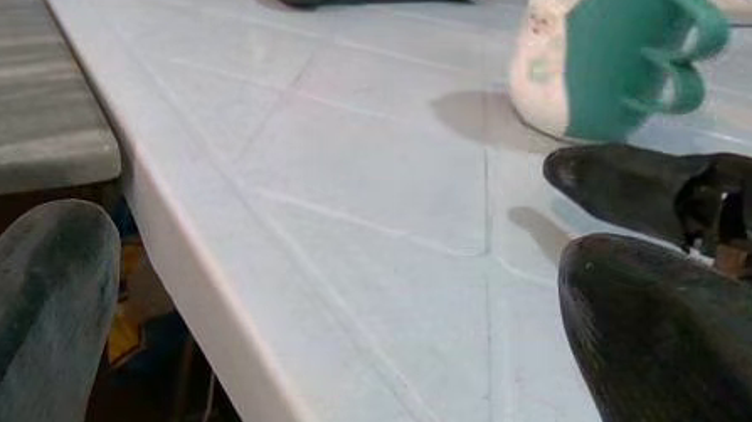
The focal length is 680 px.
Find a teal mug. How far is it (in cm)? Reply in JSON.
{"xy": [619, 21], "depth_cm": 31.8}
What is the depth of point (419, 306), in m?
0.222
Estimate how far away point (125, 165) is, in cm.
31.3
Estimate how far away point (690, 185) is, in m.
0.226
